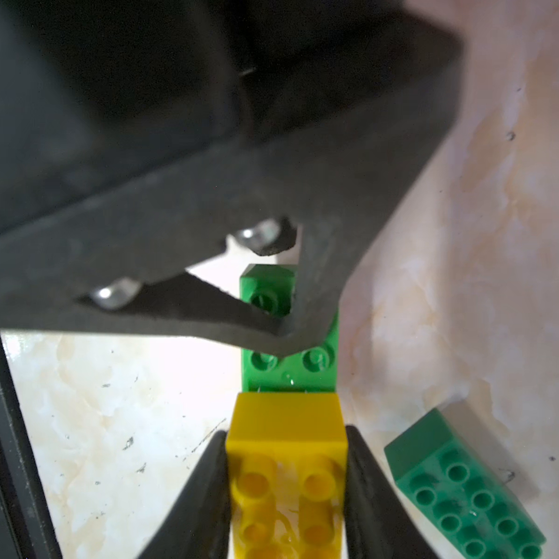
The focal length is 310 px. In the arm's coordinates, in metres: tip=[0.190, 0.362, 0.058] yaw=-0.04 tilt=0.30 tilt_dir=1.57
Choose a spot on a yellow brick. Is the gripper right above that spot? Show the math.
Yellow brick: at (286, 417)
Going straight down, the gripper lands at: (291, 451)
Error right in the picture ≈ -0.002 m
Error up in the picture ≈ 0.014 m
Picture right, in the arm's axes = (cos(yaw), sin(yaw)) = (cos(-0.04), sin(-0.04)) = (0.999, -0.040)
Picture up, in the arm's axes = (-sin(yaw), cos(yaw)) = (0.040, 0.999)
Move = error right × picture right + error up × picture up = -0.002 × (0.999, -0.040) + 0.014 × (0.040, 0.999) = (-0.001, 0.014) m
New position = tip + move = (0.190, 0.362) + (-0.001, 0.014) = (0.189, 0.376) m
Distance to move = √((-0.001)² + 0.014²) = 0.014 m
Lined up (within 0.02 m)? 0.014 < 0.02, so yes
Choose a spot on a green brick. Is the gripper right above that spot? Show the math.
Green brick: at (286, 372)
Going straight down, the gripper lands at: (291, 451)
Error right in the picture ≈ -0.002 m
Error up in the picture ≈ 0.020 m
Picture right, in the arm's axes = (cos(yaw), sin(yaw)) = (cos(-0.04), sin(-0.04)) = (0.999, -0.040)
Picture up, in the arm's axes = (-sin(yaw), cos(yaw)) = (0.040, 0.999)
Move = error right × picture right + error up × picture up = -0.002 × (0.999, -0.040) + 0.020 × (0.040, 0.999) = (-0.001, 0.020) m
New position = tip + move = (0.190, 0.362) + (-0.001, 0.020) = (0.189, 0.382) m
Distance to move = √((-0.001)² + 0.020²) = 0.02002 m
Lined up (within 0.02 m)? 0.02002 ≥ 0.02, so no
